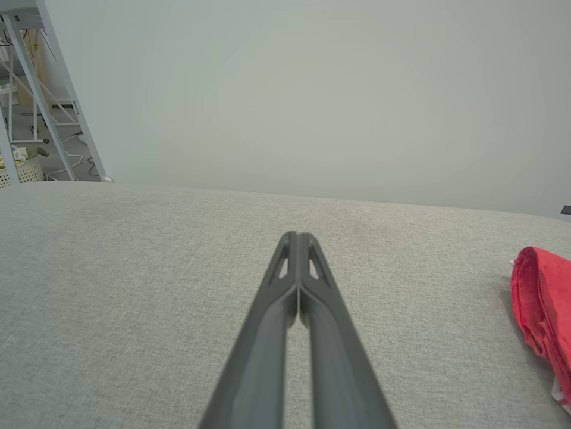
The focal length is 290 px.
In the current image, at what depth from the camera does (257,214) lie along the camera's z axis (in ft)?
1.392

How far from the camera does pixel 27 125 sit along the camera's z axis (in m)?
2.402

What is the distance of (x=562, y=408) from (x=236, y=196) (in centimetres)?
43.3

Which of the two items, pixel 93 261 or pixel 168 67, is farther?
pixel 168 67

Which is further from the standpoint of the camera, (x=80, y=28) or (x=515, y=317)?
(x=80, y=28)

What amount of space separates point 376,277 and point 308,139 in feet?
1.338

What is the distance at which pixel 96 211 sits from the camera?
1.451ft

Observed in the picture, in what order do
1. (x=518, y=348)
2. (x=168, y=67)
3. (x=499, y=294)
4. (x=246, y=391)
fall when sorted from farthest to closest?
(x=168, y=67), (x=499, y=294), (x=518, y=348), (x=246, y=391)

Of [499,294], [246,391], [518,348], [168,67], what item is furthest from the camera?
[168,67]

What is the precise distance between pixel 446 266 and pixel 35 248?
495 millimetres

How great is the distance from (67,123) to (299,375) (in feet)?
10.141

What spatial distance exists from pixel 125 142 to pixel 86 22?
0.280 meters

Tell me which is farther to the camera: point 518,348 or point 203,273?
point 203,273

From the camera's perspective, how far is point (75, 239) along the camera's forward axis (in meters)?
0.377

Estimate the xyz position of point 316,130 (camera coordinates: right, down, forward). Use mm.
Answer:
(67, -179, 625)

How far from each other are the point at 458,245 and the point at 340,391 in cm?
36.0

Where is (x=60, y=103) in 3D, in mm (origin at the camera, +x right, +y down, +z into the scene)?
(-2221, -1089, 2829)

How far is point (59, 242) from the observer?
37.2 cm

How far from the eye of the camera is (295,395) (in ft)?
0.684

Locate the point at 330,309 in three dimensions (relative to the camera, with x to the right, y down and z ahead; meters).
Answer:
(0.011, 0.024, 0.073)

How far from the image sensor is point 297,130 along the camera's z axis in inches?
25.02

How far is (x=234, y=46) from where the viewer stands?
0.580 m

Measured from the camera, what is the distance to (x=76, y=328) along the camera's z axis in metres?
0.262
